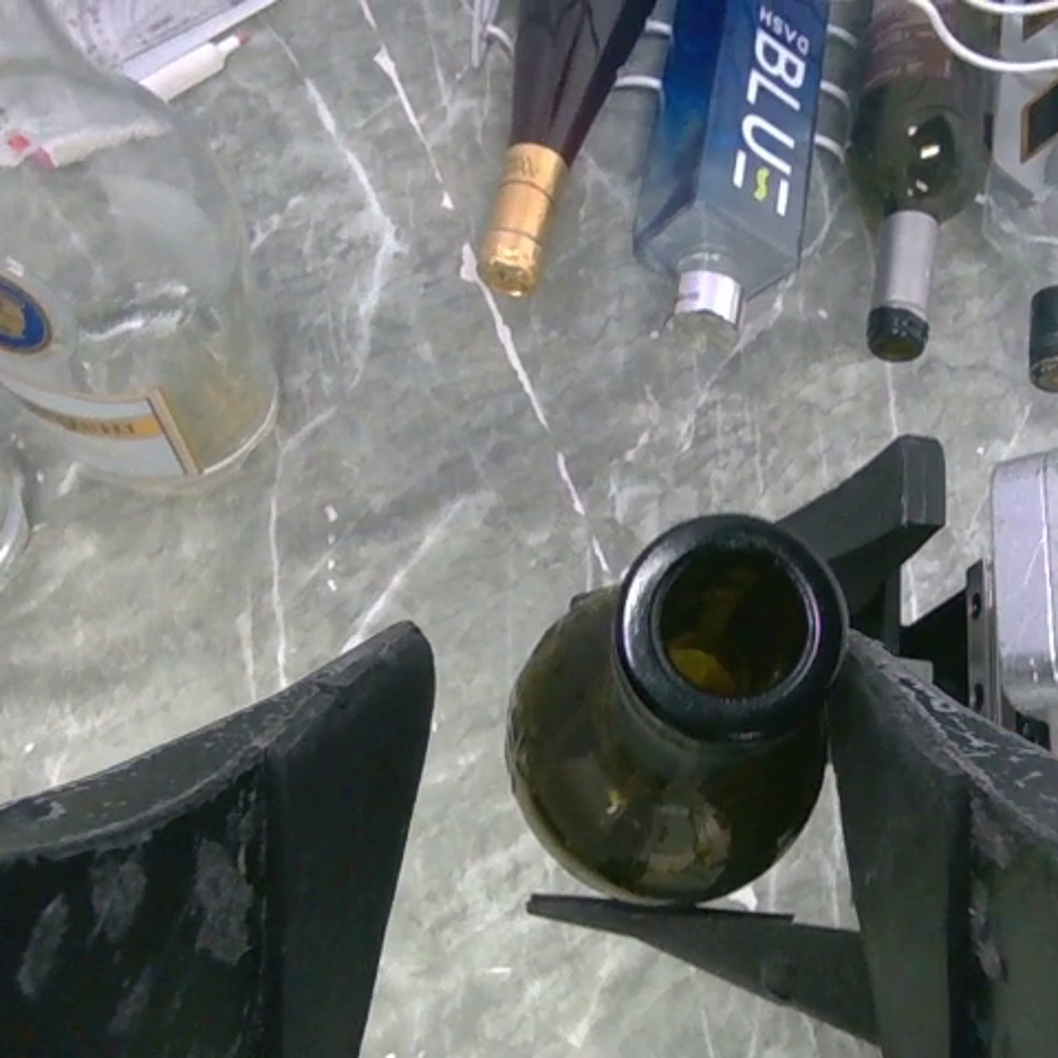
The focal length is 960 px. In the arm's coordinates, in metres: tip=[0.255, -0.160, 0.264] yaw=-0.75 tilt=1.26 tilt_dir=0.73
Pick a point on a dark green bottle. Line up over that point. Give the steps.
Dark green bottle: at (926, 93)
Spot straight below the gripper: (481, 791)
Error right in the picture: about 0.182 m
Error up in the picture: about 0.327 m
Picture right, in the arm's axes = (cos(yaw), sin(yaw)) = (cos(-0.75), sin(-0.75)) = (0.732, -0.682)
Picture up, in the arm's axes = (-sin(yaw), cos(yaw)) = (0.682, 0.732)
Move = error right * picture right + error up * picture up = 0.182 * (0.732, -0.682) + 0.327 * (0.682, 0.732) = (0.356, 0.115) m
New position = tip + move = (0.255, -0.160) + (0.356, 0.115) = (0.611, -0.045) m
Distance to move = sqrt(0.356^2 + 0.115^2) = 0.374 m
Lined up to begin with (within 0.02 m)? 0.374 >= 0.02, so no
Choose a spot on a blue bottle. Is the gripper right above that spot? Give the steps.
Blue bottle: at (719, 230)
Spot straight below the gripper: (481, 791)
Error right in the picture: about 0.075 m
Error up in the picture: about 0.224 m
Picture right, in the arm's axes = (cos(yaw), sin(yaw)) = (cos(-0.75), sin(-0.75)) = (0.732, -0.682)
Picture up, in the arm's axes = (-sin(yaw), cos(yaw)) = (0.682, 0.732)
Move = error right * picture right + error up * picture up = 0.075 * (0.732, -0.682) + 0.224 * (0.682, 0.732) = (0.208, 0.113) m
New position = tip + move = (0.255, -0.160) + (0.208, 0.113) = (0.463, -0.047) m
Distance to move = sqrt(0.208^2 + 0.113^2) = 0.237 m
Lined up (within 0.02 m)? 0.237 >= 0.02, so no
